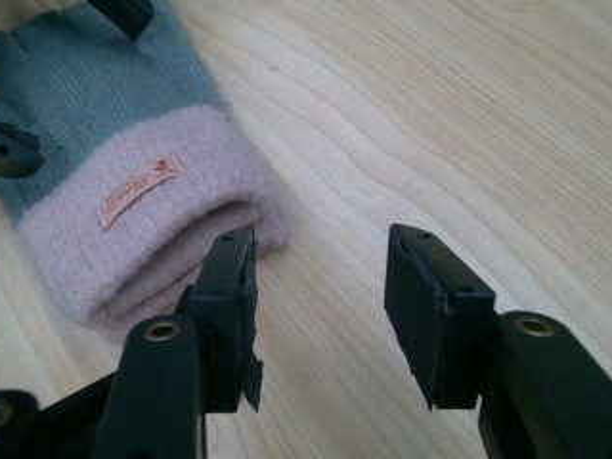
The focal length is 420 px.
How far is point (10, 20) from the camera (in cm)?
21.8
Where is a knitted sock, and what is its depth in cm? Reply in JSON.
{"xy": [150, 180], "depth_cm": 13.6}
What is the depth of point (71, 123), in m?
0.181
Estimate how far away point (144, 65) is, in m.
0.195
